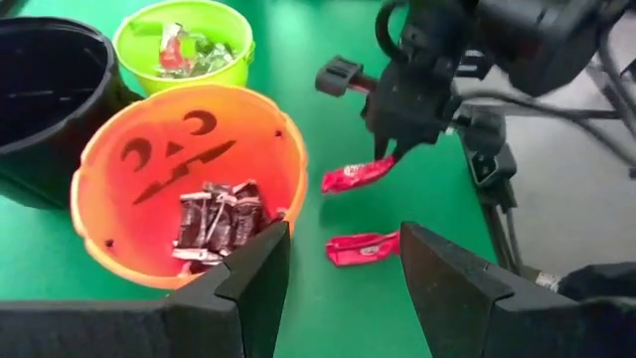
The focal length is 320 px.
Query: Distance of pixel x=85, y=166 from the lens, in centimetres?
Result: 23.8 cm
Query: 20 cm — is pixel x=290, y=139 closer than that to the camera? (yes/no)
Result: no
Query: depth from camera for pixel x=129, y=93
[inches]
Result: 12.7 in
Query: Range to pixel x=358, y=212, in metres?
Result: 0.388 m
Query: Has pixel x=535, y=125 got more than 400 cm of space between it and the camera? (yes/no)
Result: no
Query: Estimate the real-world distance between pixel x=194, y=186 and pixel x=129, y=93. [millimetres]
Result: 114 mm
